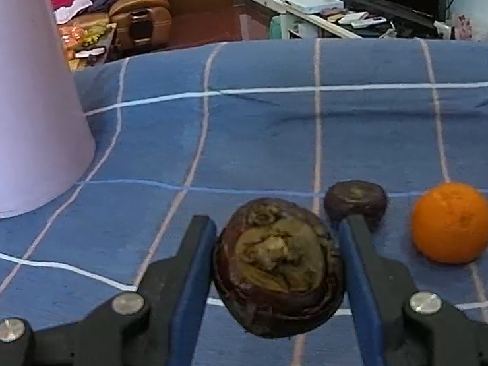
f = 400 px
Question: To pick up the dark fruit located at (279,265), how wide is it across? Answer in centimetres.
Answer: 3.5

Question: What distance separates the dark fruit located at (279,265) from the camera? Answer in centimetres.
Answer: 10.0

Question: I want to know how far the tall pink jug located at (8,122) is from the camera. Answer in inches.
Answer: 9.3

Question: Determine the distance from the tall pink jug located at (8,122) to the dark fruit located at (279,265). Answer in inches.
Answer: 9.3

